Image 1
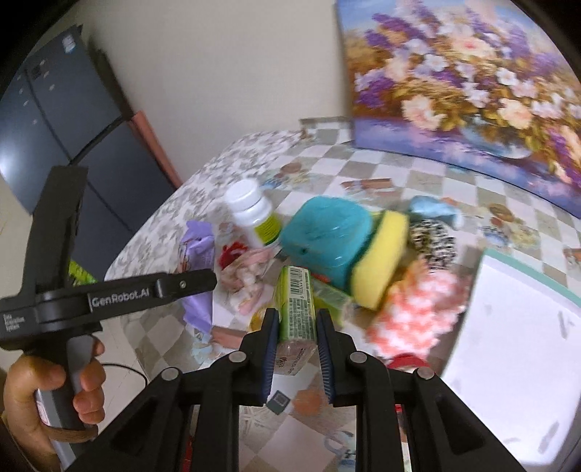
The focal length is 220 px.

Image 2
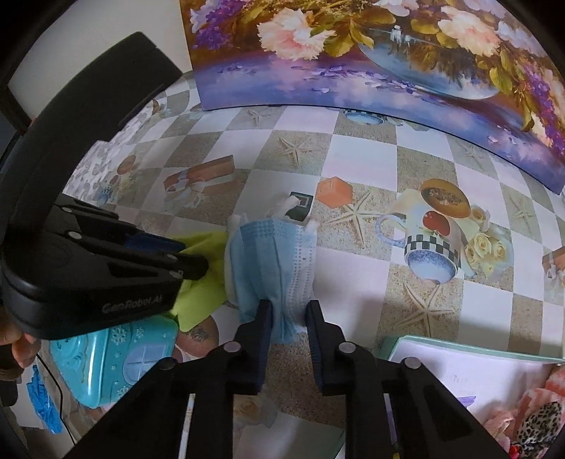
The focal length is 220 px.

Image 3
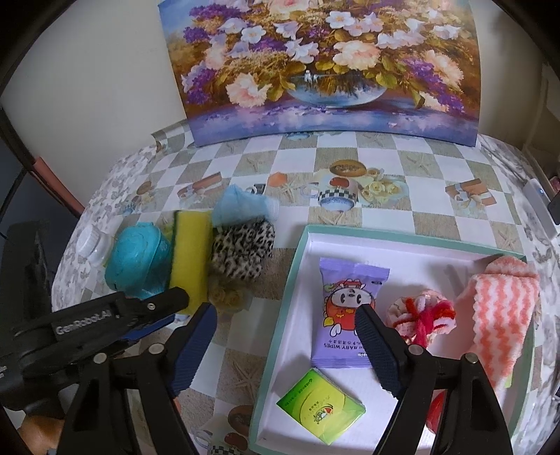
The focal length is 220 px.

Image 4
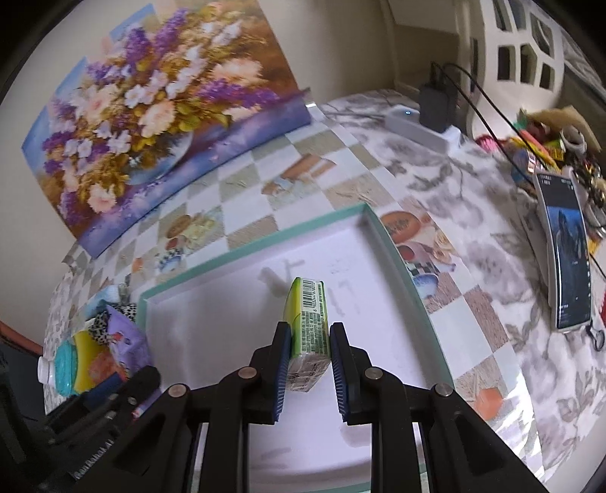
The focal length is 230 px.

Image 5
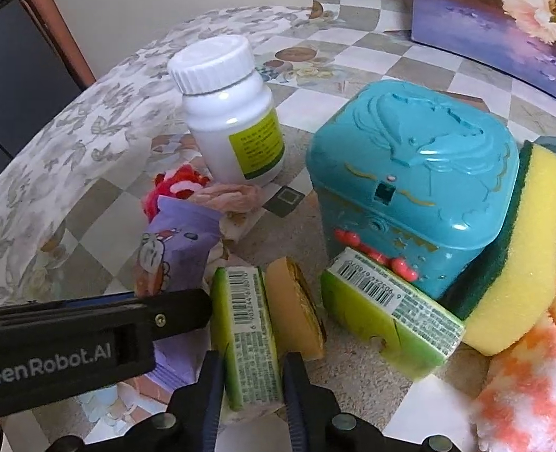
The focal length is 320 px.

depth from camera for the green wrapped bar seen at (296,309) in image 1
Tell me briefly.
120 millimetres, roughly.
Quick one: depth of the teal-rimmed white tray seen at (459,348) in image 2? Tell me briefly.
Approximately 88 millimetres.
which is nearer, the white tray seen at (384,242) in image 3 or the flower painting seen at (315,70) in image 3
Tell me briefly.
Closer: the white tray
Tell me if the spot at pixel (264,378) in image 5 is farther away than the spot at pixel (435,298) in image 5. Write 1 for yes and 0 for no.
0
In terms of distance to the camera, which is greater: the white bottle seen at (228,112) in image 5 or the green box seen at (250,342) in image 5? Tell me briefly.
I'd go with the white bottle.
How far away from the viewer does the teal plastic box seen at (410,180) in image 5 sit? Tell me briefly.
The depth is 102 millimetres.
